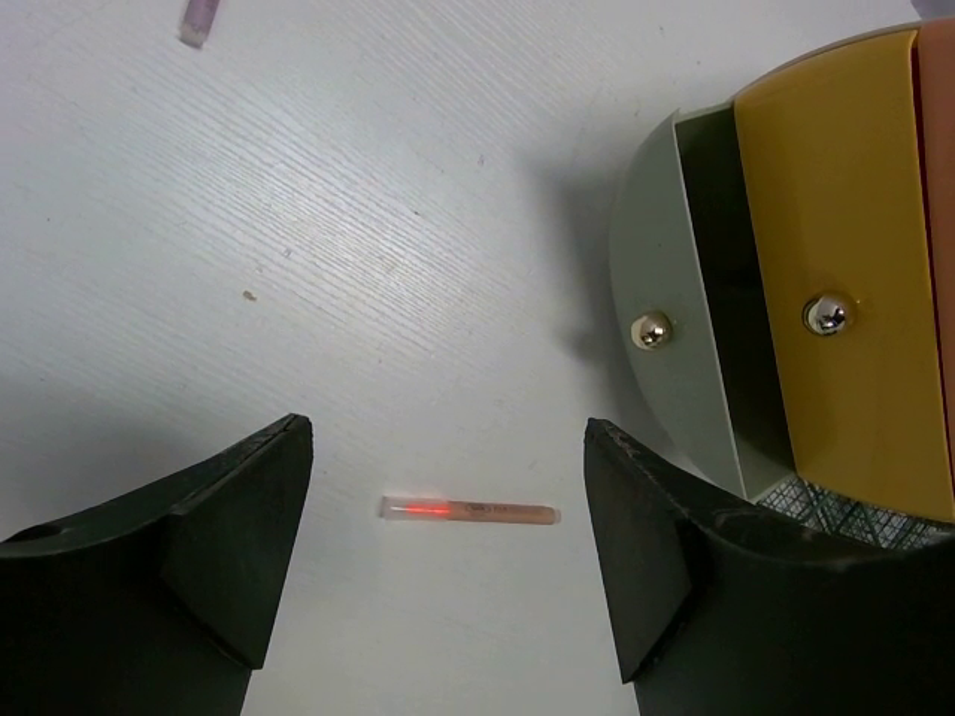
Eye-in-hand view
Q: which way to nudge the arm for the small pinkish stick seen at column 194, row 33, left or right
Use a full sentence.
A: To grasp the small pinkish stick seen at column 194, row 33, the jaws have to slide left.
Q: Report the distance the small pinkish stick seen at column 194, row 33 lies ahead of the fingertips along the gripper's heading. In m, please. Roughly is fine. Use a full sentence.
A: Along where the gripper points, the separation between its tips and the small pinkish stick seen at column 194, row 33 is 0.22 m.
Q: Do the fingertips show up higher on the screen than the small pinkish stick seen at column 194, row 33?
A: No.
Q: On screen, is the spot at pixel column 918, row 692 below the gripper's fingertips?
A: Yes.
